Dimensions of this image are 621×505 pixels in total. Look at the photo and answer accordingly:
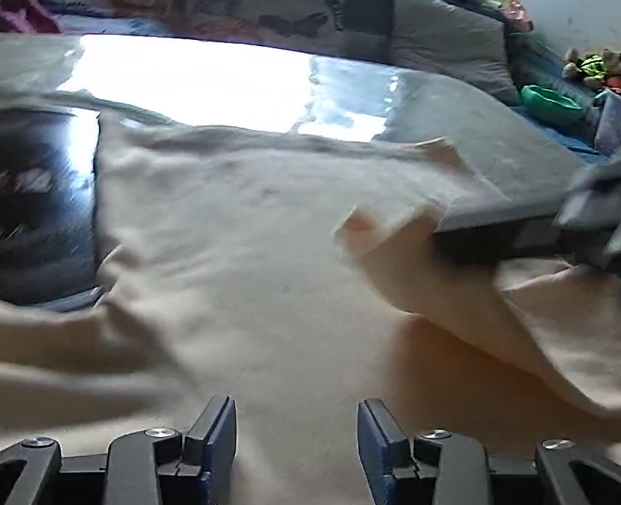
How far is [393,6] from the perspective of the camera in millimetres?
2140

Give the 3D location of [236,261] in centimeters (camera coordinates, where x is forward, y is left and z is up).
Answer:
(26.6, 3.5, -0.4)

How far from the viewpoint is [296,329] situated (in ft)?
0.77

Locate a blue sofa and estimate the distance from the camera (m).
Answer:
[369, 10], 2.119 m

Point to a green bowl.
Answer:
(551, 100)

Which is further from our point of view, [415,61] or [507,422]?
[415,61]

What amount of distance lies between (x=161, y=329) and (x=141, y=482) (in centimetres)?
12.2

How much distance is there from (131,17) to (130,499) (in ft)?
5.97

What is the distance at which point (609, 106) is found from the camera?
1.97 metres

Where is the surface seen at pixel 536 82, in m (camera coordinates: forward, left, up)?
(2.357, -1.036, 0.788)

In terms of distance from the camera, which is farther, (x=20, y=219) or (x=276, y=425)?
(x=20, y=219)

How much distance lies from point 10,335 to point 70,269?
6.2 cm

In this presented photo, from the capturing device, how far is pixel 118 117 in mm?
384

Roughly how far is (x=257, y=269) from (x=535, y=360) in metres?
0.13

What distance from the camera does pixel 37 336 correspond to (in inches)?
7.24

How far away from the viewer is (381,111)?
544mm

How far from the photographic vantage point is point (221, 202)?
0.31 meters

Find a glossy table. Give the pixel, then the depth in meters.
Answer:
(483, 106), 0.694 meters

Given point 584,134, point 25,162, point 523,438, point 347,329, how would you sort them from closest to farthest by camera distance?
point 523,438 → point 347,329 → point 25,162 → point 584,134

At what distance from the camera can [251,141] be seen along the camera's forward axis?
0.39 meters
